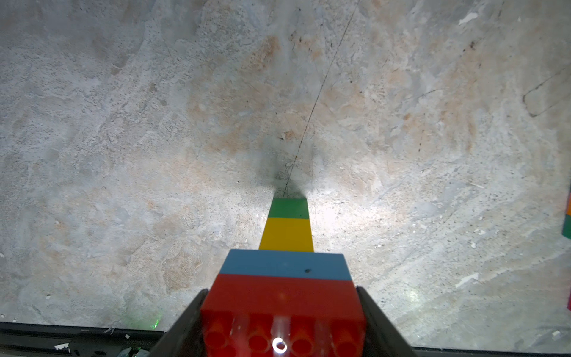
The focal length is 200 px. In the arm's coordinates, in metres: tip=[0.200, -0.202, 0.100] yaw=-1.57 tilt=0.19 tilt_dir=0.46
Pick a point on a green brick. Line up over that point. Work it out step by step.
Green brick: at (286, 207)
Spot straight below the gripper: (282, 295)
Offset right in the picture ≈ -0.003 m
Offset up in the picture ≈ 0.009 m
Picture right, in the arm's axes = (cos(yaw), sin(yaw)) = (cos(-1.57), sin(-1.57)) = (0.001, -1.000)
Picture up, in the arm's axes = (-sin(yaw), cos(yaw)) = (1.000, 0.001)
Move = offset right × picture right + offset up × picture up = -0.003 × (0.001, -1.000) + 0.009 × (1.000, 0.001) = (0.009, 0.003) m
Target = tip + move = (0.200, -0.202) + (0.009, 0.003) = (0.209, -0.199) m
Distance to move = √(0.009² + 0.003²) = 0.009 m
Lined up to begin with (within 0.02 m)? 0.009 < 0.02, so yes
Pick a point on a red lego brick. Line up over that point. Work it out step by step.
Red lego brick: at (254, 310)
Spot straight below the gripper: (282, 295)
Offset right in the picture ≈ -0.009 m
Offset up in the picture ≈ 0.010 m (measured in the arm's xy plane; from this camera angle, the point appears below the landing spot)
Picture right, in the arm's axes = (cos(yaw), sin(yaw)) = (cos(-1.57), sin(-1.57)) = (0.001, -1.000)
Picture up, in the arm's axes = (-sin(yaw), cos(yaw)) = (1.000, 0.001)
Move = offset right × picture right + offset up × picture up = -0.009 × (0.001, -1.000) + 0.010 × (1.000, 0.001) = (0.010, 0.009) m
Target = tip + move = (0.200, -0.202) + (0.010, 0.009) = (0.210, -0.193) m
Distance to move = √(0.010² + 0.009²) = 0.013 m
Lined up to begin with (within 0.02 m)? 0.013 < 0.02, so yes
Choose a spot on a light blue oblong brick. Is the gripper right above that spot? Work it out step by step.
Light blue oblong brick: at (258, 263)
Spot straight below the gripper: (282, 295)
Offset right in the picture ≈ -0.012 m
Offset up in the picture ≈ 0.010 m
Picture right, in the arm's axes = (cos(yaw), sin(yaw)) = (cos(-1.57), sin(-1.57)) = (0.001, -1.000)
Picture up, in the arm's axes = (-sin(yaw), cos(yaw)) = (1.000, 0.001)
Move = offset right × picture right + offset up × picture up = -0.012 × (0.001, -1.000) + 0.010 × (1.000, 0.001) = (0.010, 0.012) m
Target = tip + move = (0.200, -0.202) + (0.010, 0.012) = (0.210, -0.190) m
Distance to move = √(0.010² + 0.012²) = 0.016 m
Lined up (within 0.02 m)? 0.016 < 0.02, so yes
